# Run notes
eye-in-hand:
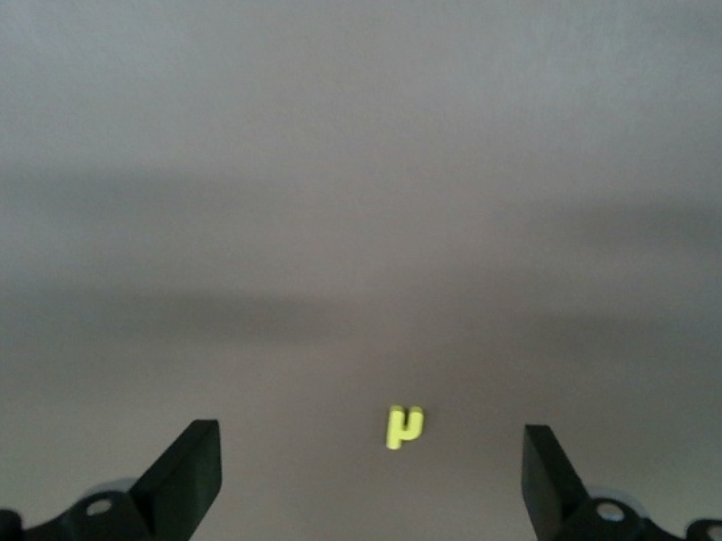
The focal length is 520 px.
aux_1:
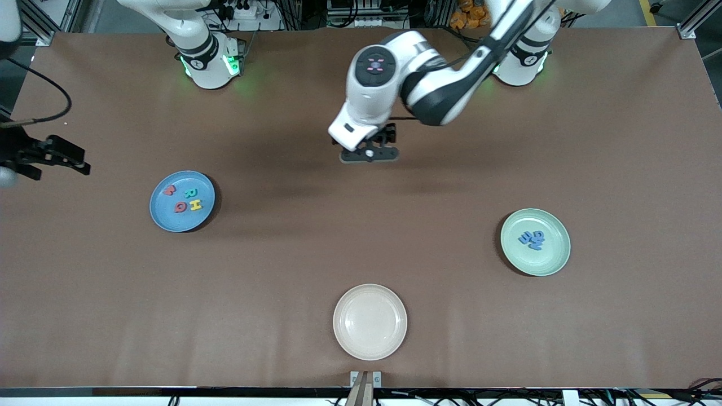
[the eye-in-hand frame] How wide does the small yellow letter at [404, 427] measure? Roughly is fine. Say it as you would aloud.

three centimetres

